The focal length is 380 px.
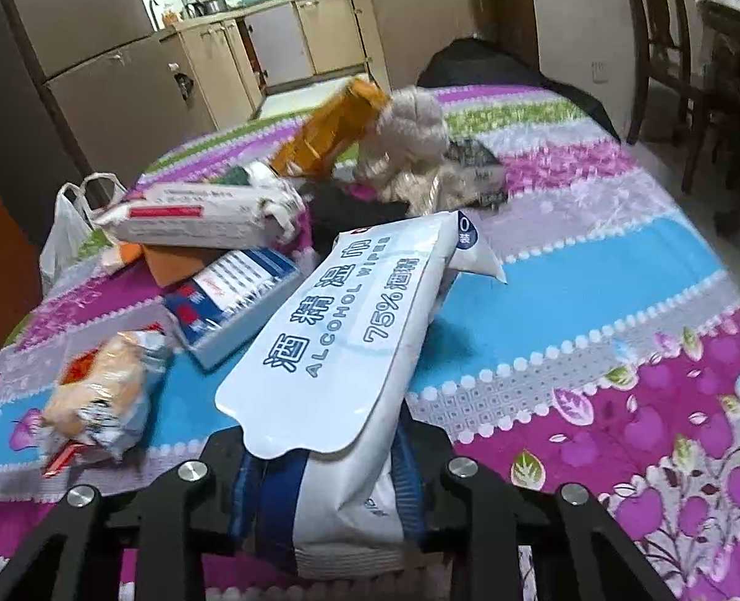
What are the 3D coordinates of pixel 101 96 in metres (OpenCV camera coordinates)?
(-0.647, -0.516, 0.659)

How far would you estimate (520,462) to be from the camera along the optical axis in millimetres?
132

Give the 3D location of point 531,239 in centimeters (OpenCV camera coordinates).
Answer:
(10.0, -3.7, 21.7)

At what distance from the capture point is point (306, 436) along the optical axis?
0.083 m

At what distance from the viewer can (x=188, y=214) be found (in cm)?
20.6

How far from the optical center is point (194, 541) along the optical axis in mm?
56

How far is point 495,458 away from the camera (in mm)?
136

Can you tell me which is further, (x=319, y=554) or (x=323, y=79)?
(x=323, y=79)

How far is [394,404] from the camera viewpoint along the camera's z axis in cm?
9.1

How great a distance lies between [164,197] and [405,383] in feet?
0.704

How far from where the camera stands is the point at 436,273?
0.110 meters

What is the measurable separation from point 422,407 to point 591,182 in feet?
0.734

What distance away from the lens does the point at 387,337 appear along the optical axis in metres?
0.096

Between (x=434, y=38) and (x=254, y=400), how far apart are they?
1.706 m

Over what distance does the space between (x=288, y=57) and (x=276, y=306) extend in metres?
3.111

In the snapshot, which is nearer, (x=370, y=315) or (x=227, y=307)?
(x=370, y=315)

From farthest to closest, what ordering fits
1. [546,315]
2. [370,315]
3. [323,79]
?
[323,79] → [546,315] → [370,315]

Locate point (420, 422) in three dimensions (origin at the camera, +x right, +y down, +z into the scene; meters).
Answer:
(0.014, 0.033, 0.099)

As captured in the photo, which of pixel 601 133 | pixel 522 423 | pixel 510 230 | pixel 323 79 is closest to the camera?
pixel 522 423

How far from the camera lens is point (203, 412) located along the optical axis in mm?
172

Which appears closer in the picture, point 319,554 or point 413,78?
point 319,554

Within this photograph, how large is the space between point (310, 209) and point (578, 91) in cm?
135.9

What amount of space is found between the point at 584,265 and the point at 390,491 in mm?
177
